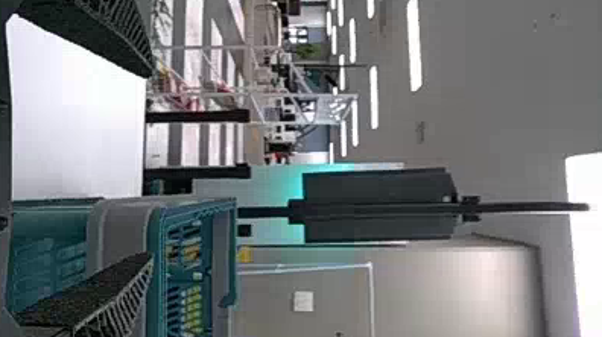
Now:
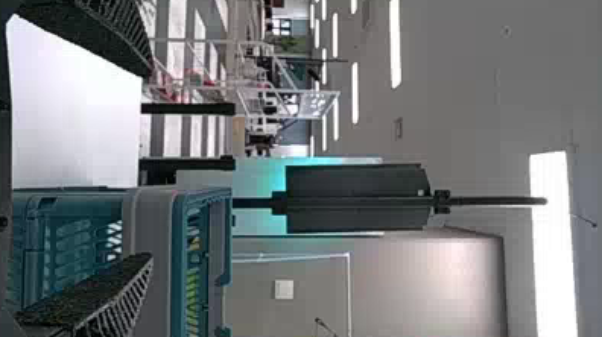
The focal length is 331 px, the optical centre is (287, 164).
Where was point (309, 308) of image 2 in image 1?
[330, 321]
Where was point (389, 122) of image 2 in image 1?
[411, 126]
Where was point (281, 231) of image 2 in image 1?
[299, 240]
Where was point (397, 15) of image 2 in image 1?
[416, 17]
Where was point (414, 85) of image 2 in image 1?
[436, 88]
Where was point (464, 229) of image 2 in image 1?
[496, 239]
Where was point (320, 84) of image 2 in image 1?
[337, 90]
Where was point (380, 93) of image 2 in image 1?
[401, 97]
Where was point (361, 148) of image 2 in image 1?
[381, 153]
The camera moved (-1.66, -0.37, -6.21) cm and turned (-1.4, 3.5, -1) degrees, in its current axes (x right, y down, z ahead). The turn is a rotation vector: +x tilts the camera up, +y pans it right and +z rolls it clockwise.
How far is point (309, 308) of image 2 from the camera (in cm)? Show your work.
Same point in image 1: (330, 321)
Lens distortion: small
Corrected for the turn = (330, 321) rotated by (1.4, -3.5, 1) degrees = (307, 311)
Parallax in y = 311 - 308 = 3 px, too small to triangulate
Estimated depth ~ 225.7 cm
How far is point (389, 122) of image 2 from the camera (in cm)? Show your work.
Same point in image 1: (411, 126)
Lens distortion: small
Corrected for the turn = (411, 126) rotated by (1.4, -3.5, 1) degrees = (389, 121)
Parallax in y = 121 - 122 = -1 px, too small to triangulate
Estimated depth ~ 458.3 cm
